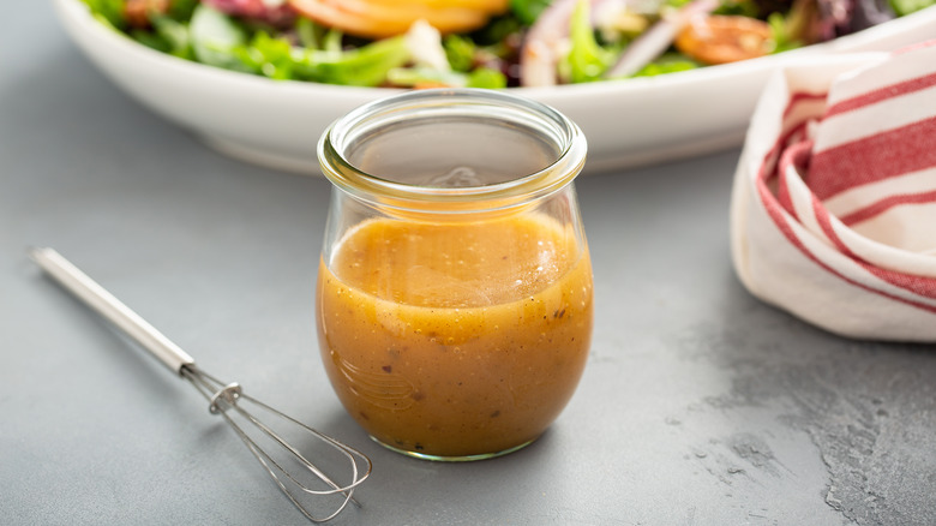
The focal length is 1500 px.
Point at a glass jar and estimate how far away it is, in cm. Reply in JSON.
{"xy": [453, 269], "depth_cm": 35.2}
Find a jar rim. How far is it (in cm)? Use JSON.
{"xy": [461, 193], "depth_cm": 33.9}
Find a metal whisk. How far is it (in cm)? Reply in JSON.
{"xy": [226, 400], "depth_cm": 40.0}
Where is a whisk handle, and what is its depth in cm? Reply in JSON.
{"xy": [111, 308], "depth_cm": 43.6}
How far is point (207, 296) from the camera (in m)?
0.46
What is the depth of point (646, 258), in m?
0.47
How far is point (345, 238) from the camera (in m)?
0.37
